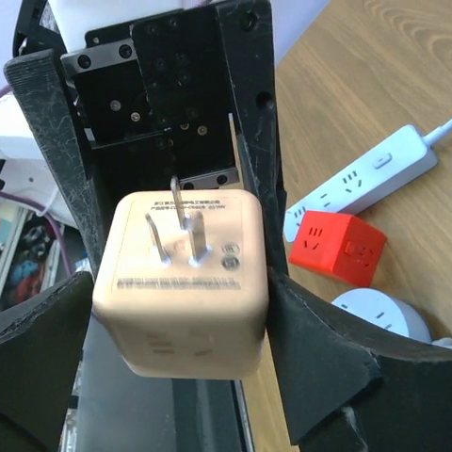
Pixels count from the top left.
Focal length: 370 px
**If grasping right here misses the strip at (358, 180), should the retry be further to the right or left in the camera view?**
Right

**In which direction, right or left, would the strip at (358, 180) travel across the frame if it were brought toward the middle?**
Left

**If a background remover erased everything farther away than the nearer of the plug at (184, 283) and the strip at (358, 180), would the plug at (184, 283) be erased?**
No

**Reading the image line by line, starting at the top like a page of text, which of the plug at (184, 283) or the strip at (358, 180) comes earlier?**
The strip

